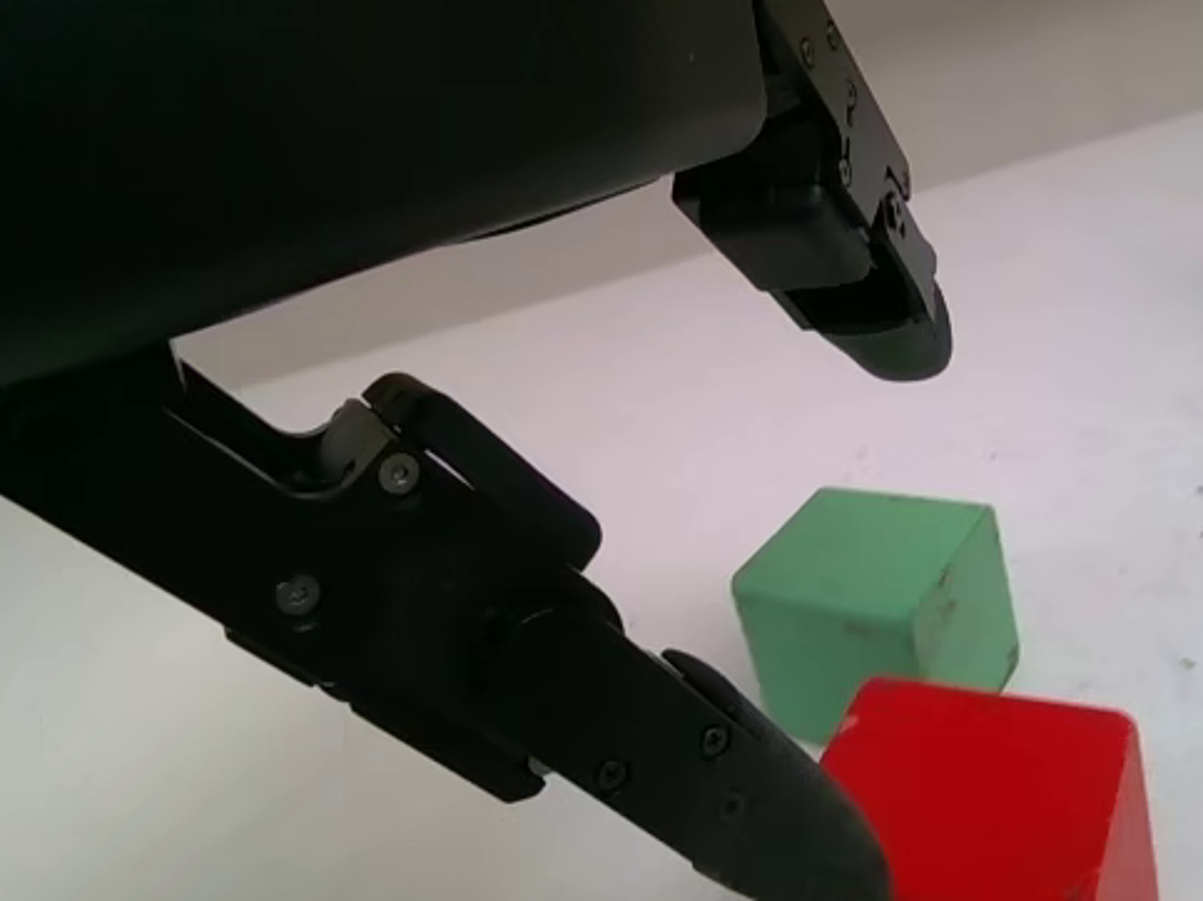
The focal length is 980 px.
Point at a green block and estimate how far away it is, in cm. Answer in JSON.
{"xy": [937, 613], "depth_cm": 20.3}
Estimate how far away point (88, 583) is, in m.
0.439
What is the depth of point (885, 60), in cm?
63.9
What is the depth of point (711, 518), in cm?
33.7
